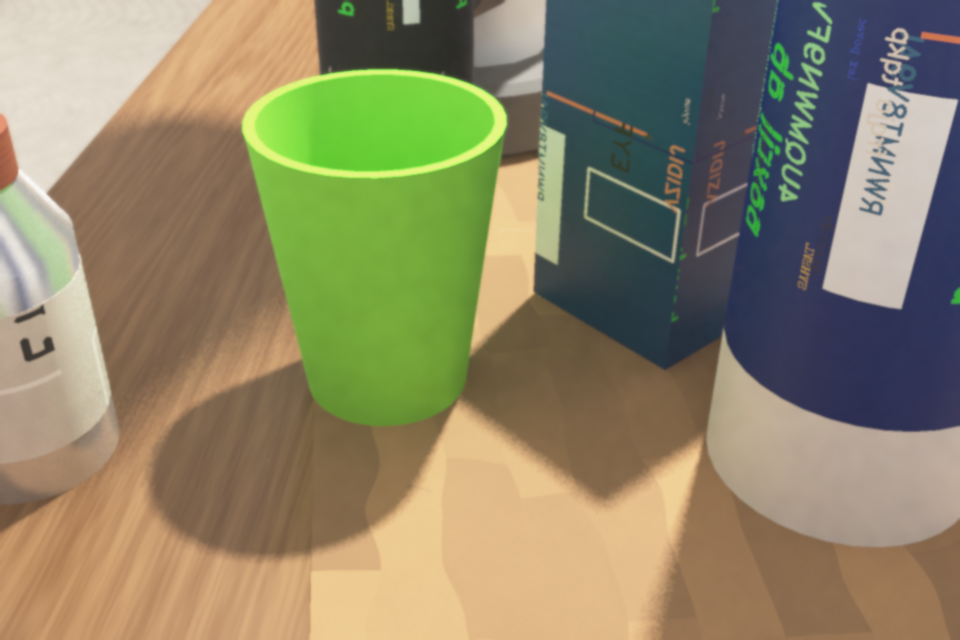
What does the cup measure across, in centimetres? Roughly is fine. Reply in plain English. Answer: That'd be about 6 cm.
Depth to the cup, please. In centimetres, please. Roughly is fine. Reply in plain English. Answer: Estimated at 28 cm.
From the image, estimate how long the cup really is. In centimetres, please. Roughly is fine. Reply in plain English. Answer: Around 10 cm, longest side.
